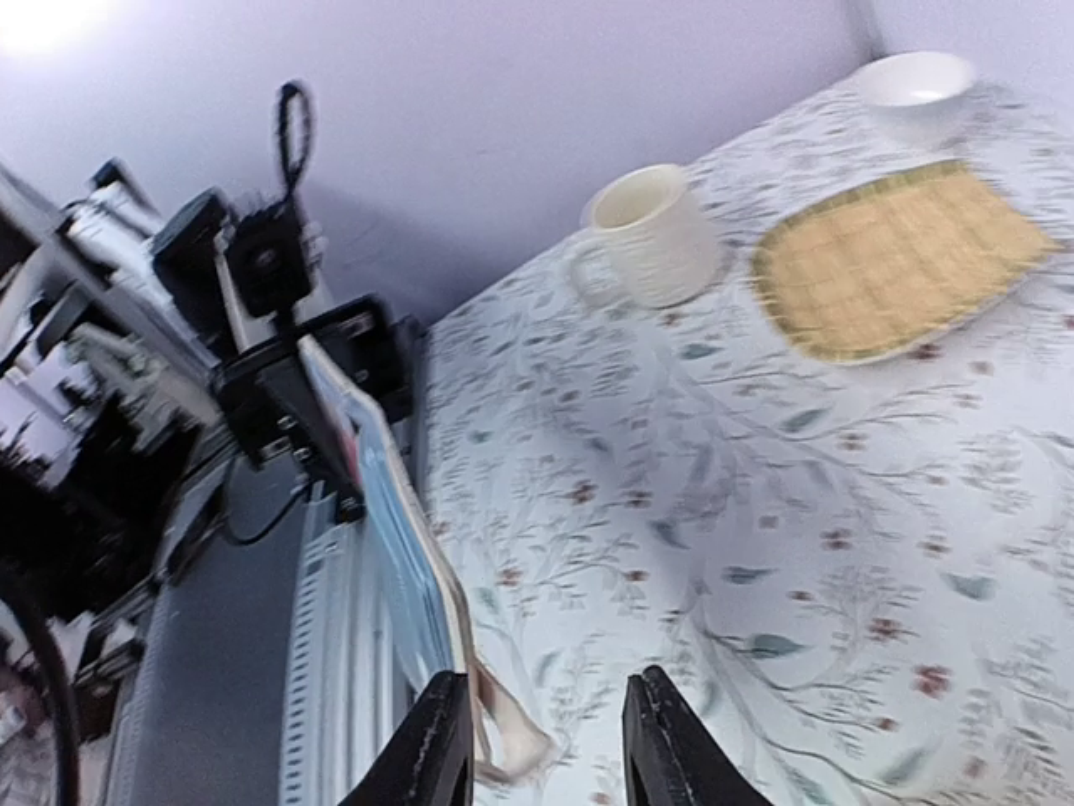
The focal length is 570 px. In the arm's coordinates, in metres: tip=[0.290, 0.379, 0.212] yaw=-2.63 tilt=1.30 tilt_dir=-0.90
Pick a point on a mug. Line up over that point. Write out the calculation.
Mug: pixel (646, 225)
Spot straight below the gripper: (765, 779)
Error right in the picture ≈ 0.029 m (as if seen from straight overhead; perspective puts the point's pixel left of the landing spot)
Error up in the picture ≈ 0.362 m
Picture right, in the arm's axes = (cos(yaw), sin(yaw)) = (cos(-2.63), sin(-2.63)) = (-0.872, -0.490)
Picture up, in the arm's axes = (-sin(yaw), cos(yaw)) = (0.490, -0.872)
Move = error right × picture right + error up × picture up = 0.029 × (-0.872, -0.490) + 0.362 × (0.490, -0.872) = (0.152, -0.330) m
New position = tip + move = (0.290, 0.379) + (0.152, -0.330) = (0.442, 0.049) m
Distance to move = √(0.152² + (-0.330)²) = 0.363 m
Lined up already (within 0.02 m)? 0.363 ≥ 0.02, so no
